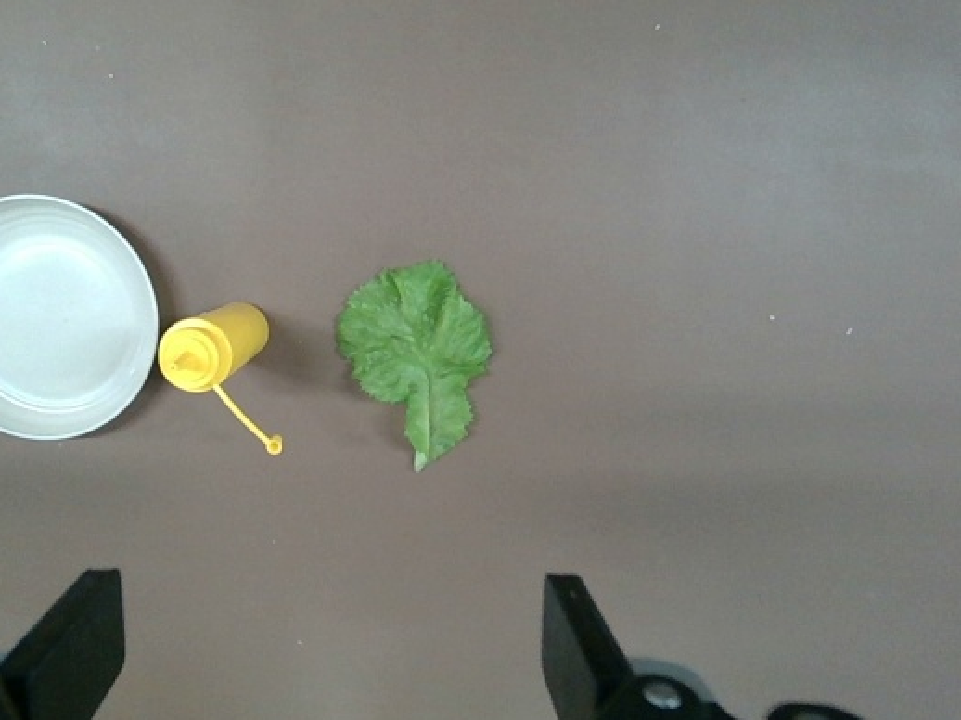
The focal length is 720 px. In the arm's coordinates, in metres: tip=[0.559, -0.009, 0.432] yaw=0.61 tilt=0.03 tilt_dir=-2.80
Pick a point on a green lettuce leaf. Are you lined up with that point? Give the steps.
Green lettuce leaf: at (412, 336)
Where the gripper would land: (385, 348)
Gap right in the image ≈ 0.023 m
Gap up in the image ≈ 0.010 m
Image right, in the arm's axes = (cos(yaw), sin(yaw)) = (cos(0.61), sin(0.61)) = (0.820, 0.573)
Image up, in the arm's axes = (-sin(yaw), cos(yaw)) = (-0.573, 0.820)
Move = gap right * image right + gap up * image up = 0.023 * (0.820, 0.573) + 0.010 * (-0.573, 0.820) = (0.013, 0.021) m
Goal = tip + move = (0.559, -0.009) + (0.013, 0.021) = (0.572, 0.012) m
Length of the move = sqrt(0.013^2 + 0.021^2) = 0.025 m
Lined up (within 0.02 m)? 0.025 >= 0.02, so no
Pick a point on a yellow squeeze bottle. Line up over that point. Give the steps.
Yellow squeeze bottle: at (206, 346)
Where the gripper would land: (385, 348)
Gap right in the image ≈ -0.106 m
Gap up in the image ≈ 0.021 m
Image right, in the arm's axes = (cos(yaw), sin(yaw)) = (cos(0.61), sin(0.61)) = (0.820, 0.573)
Image up, in the arm's axes = (-sin(yaw), cos(yaw)) = (-0.573, 0.820)
Move = gap right * image right + gap up * image up = -0.106 * (0.820, 0.573) + 0.021 * (-0.573, 0.820) = (-0.099, -0.044) m
Goal = tip + move = (0.559, -0.009) + (-0.099, -0.044) = (0.460, -0.053) m
Length of the move = sqrt((-0.099)^2 + (-0.044)^2) = 0.108 m
Lined up before moving (within 0.02 m)? 0.108 >= 0.02, so no
